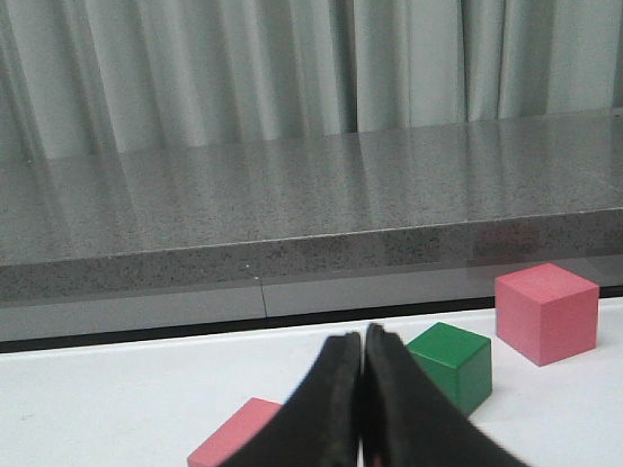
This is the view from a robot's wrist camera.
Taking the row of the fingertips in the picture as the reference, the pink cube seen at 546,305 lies above it.
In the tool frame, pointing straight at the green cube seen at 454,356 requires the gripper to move down.
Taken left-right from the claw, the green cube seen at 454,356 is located 7.1 cm to the right.
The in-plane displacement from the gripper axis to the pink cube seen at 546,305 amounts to 15.2 cm to the right and 13.0 cm down.
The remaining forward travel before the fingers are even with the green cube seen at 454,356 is 24.6 cm.
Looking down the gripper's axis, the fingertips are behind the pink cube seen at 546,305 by 29.9 cm.
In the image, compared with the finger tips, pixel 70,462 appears lower.
